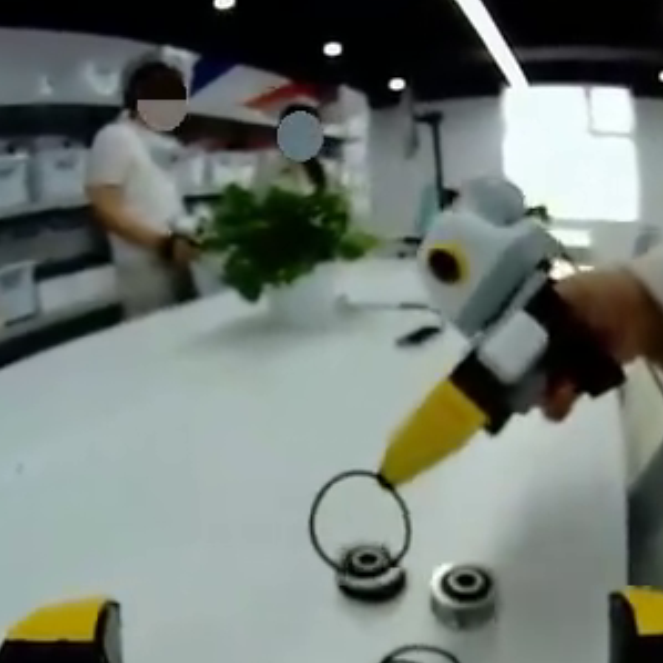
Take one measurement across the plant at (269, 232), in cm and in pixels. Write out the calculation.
Real size ≈ 26.7 cm
Edges: (222, 252), (347, 200)
Apparent size = sqrt((347 - 222)^2 + (252 - 200)^2) = 135 px
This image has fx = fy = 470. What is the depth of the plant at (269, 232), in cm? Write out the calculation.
Depth = focal length * real size / apparent size = 470 * 26.7 / 135 = 93.0 cm
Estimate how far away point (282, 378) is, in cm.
66.8
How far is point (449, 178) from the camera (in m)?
4.970
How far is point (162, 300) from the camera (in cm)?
161.3
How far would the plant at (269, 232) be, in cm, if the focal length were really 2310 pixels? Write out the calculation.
Depth = focal length * real size / apparent size = 2310 * 26.7 / 135 = 456.9 cm
